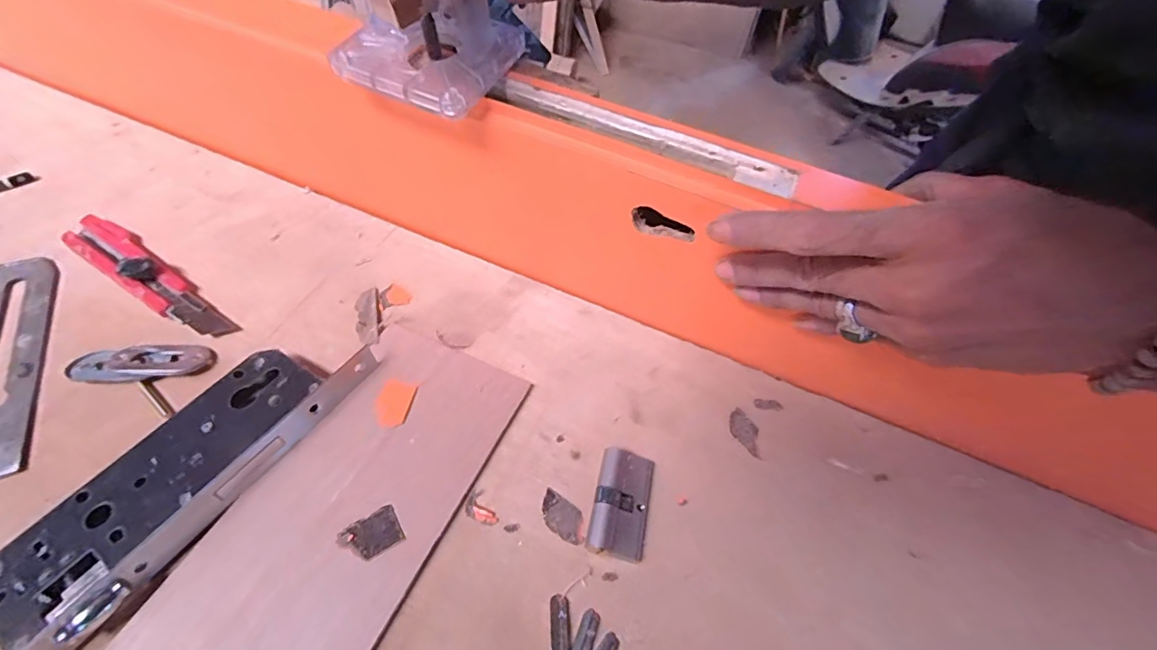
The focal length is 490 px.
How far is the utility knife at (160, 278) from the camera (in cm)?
36.0
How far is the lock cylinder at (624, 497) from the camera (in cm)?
29.1
